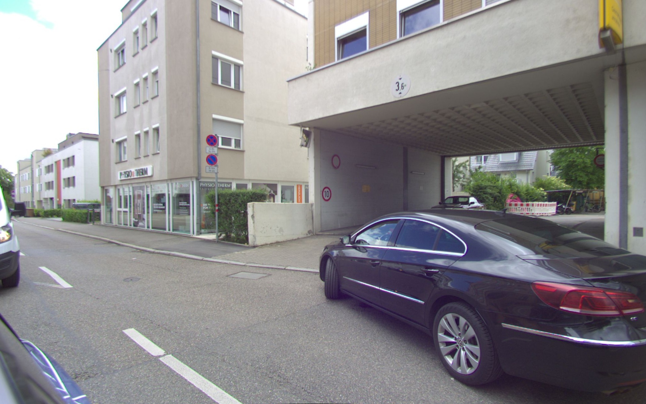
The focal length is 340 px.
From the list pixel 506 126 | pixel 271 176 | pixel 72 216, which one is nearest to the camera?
pixel 506 126

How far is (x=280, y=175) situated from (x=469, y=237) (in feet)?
50.0

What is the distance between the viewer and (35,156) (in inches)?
2633

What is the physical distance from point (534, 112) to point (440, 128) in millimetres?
3162

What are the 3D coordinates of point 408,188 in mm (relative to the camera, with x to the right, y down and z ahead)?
(4876, -666, 18096)

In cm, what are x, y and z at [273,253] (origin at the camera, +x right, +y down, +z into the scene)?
(-128, 147, 970)

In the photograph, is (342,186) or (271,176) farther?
(271,176)

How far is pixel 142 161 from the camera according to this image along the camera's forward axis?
1796 cm

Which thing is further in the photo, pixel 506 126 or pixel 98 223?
pixel 98 223

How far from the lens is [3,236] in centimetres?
564

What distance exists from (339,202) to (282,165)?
17.6 ft

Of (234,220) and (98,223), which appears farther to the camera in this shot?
(98,223)

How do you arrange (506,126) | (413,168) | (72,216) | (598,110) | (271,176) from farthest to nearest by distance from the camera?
1. (72,216)
2. (413,168)
3. (271,176)
4. (506,126)
5. (598,110)

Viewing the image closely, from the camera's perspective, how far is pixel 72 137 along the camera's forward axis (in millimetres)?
53297

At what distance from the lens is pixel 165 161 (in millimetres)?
16028

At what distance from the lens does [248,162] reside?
641 inches

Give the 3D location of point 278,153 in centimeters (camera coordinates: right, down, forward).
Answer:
(-211, -246, 1770)

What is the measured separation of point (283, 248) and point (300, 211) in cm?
215

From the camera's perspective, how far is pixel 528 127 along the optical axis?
13.1 m

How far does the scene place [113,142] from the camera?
69.3 ft

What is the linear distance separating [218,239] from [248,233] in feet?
6.79

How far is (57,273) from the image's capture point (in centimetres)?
712

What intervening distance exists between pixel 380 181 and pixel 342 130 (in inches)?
149
